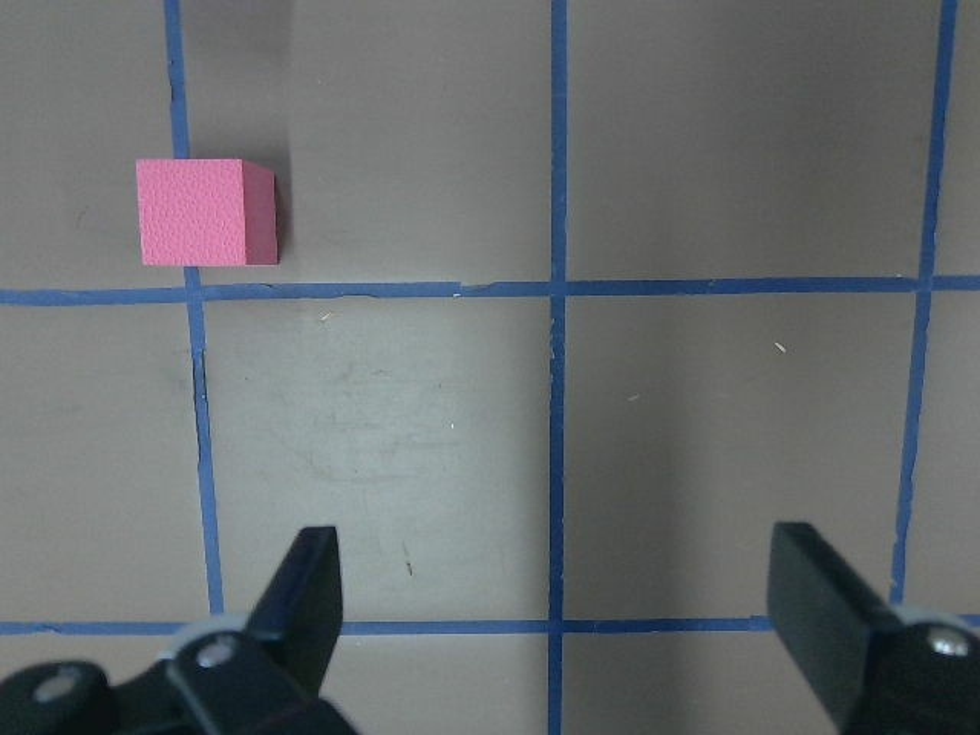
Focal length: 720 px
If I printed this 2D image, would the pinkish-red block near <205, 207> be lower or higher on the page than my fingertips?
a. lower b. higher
b
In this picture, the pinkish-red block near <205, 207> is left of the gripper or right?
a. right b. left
b
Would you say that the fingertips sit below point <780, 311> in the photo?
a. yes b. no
a
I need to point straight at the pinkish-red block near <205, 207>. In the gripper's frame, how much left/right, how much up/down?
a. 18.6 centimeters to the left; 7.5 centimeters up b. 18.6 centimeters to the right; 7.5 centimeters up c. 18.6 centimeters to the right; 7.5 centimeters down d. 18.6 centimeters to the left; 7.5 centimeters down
a
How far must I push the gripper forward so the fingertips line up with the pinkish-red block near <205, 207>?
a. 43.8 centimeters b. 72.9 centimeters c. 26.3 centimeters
c
